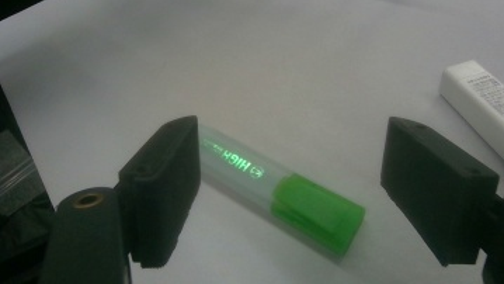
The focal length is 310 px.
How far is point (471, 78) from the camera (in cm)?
16.4
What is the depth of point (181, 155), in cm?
8.0
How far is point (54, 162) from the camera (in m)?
0.23
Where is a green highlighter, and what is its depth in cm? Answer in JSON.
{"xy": [299, 203], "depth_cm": 14.6}
